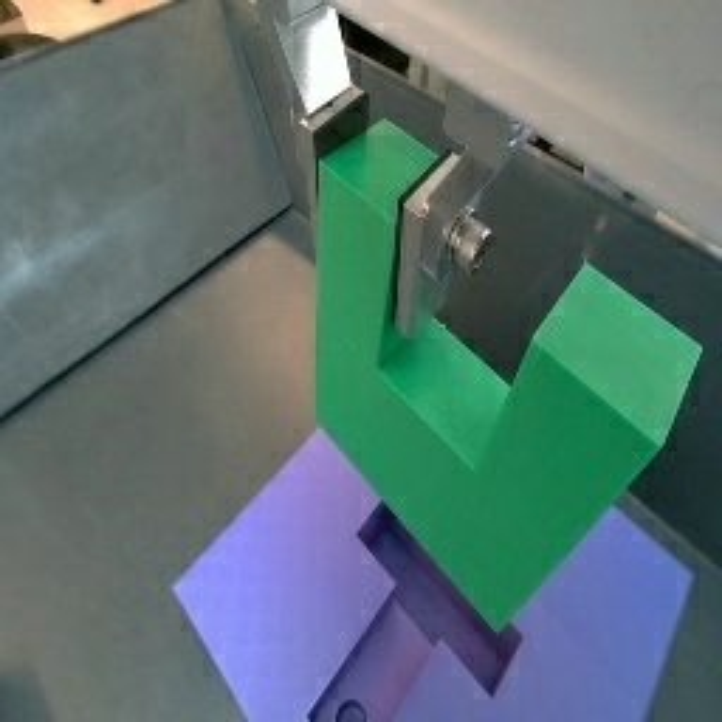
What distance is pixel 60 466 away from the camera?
36.8 cm

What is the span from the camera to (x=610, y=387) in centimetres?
9.4

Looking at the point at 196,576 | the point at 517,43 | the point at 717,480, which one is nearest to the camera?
the point at 517,43

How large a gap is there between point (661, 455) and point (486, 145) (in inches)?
12.65

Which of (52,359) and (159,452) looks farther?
(52,359)

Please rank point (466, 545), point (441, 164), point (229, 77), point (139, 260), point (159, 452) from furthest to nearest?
point (229, 77), point (139, 260), point (159, 452), point (466, 545), point (441, 164)

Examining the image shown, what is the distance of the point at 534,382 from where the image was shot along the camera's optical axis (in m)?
0.105

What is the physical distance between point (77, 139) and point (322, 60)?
1.361 ft

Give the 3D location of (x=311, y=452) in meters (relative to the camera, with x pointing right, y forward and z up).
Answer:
(-0.030, 0.315, -0.050)

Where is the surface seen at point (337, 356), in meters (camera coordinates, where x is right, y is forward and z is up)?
(-0.006, 0.168, 0.001)

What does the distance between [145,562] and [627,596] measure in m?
0.330

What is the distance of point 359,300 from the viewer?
14.3 cm

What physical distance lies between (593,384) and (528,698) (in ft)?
0.666

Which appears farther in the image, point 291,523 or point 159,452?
point 159,452

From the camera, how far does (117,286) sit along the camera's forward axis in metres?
0.438

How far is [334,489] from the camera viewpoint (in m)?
0.302

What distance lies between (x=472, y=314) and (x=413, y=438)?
292mm

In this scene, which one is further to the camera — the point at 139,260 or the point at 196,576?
the point at 139,260

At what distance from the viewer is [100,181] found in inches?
17.20

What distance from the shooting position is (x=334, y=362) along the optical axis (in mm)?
171

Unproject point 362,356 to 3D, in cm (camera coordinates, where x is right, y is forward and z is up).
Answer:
(0.3, 15.6, 0.1)

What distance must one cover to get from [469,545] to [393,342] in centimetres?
6.2

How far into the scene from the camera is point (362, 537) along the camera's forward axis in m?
0.300
